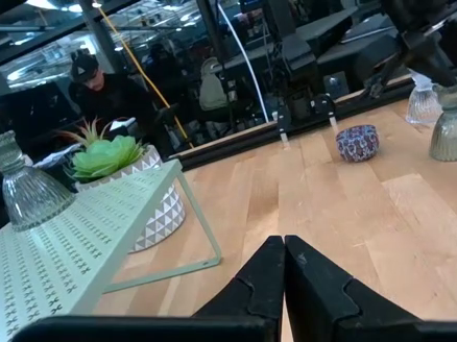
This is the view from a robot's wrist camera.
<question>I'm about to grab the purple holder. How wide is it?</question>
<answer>approximately 6.0 cm</answer>
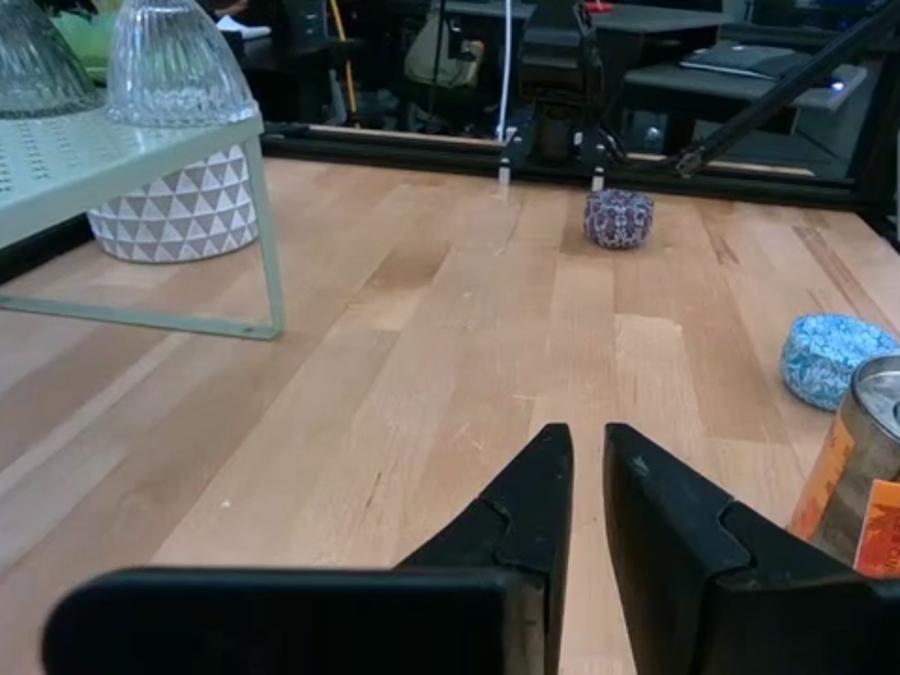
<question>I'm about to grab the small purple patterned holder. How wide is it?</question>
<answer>approximately 5.8 cm</answer>
